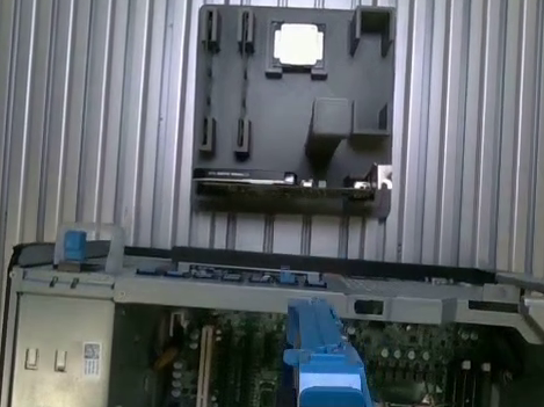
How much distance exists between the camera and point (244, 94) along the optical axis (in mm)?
476

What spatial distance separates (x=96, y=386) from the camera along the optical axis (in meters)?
0.308

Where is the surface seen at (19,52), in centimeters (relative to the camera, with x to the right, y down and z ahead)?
(-26.6, -15.9, 49.8)

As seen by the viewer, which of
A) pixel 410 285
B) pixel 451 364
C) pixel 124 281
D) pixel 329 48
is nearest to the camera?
pixel 124 281

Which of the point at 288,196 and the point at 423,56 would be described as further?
the point at 423,56

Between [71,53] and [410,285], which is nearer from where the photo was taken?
[410,285]

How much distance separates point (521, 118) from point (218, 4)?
1.123 feet

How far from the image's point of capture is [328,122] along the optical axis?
338 millimetres

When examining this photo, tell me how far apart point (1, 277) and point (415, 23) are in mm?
514

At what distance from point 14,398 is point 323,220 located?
306 millimetres

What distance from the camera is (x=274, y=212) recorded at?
47.8 centimetres

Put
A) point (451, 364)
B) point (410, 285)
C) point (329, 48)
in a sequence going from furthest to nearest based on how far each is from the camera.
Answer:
point (329, 48) → point (451, 364) → point (410, 285)

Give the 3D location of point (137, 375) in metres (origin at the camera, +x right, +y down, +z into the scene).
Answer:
(-0.108, 0.138, 0.364)

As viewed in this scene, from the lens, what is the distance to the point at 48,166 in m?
0.491

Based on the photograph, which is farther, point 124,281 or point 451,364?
point 451,364

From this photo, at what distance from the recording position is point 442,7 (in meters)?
0.490

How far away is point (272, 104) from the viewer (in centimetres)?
47.8

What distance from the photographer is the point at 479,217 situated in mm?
472

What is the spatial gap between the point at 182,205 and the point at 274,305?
0.210m

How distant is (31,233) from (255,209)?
0.236 m

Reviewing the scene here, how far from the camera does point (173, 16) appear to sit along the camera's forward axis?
0.497 metres

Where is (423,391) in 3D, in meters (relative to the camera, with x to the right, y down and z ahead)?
(0.153, 0.189, 0.442)

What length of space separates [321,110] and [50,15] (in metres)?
0.340
